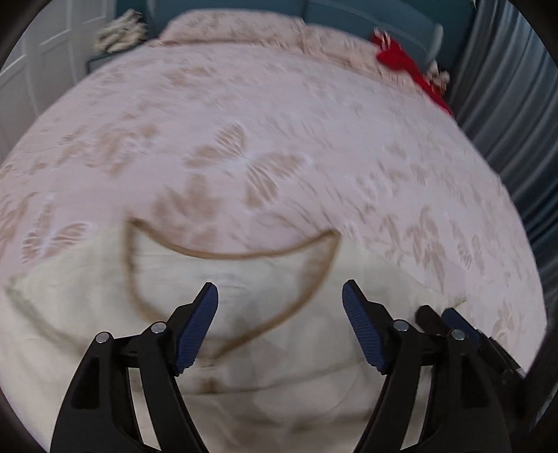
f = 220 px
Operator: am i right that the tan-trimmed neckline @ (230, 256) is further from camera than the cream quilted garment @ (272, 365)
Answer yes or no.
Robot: Yes.
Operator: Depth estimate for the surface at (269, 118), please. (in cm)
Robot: 30.5 cm.
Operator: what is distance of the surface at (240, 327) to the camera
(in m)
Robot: 0.140 m.
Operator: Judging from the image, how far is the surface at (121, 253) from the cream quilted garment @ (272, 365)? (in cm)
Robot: 15.7 cm.
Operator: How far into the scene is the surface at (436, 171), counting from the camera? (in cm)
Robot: 35.3 cm.
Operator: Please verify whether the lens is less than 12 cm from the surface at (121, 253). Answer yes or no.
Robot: No.
